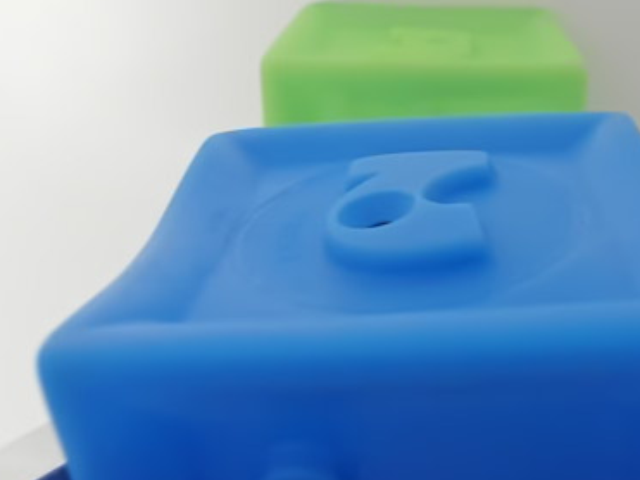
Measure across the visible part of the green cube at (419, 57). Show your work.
Actual size ≈ 5.7 cm
Edge pixels: (262, 65), (577, 50)
Size in pixels = sqrt((577 - 262)^2 + (65 - 50)^2) = 315 px
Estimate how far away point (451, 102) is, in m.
0.141
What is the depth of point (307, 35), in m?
0.164
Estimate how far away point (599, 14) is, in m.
0.189
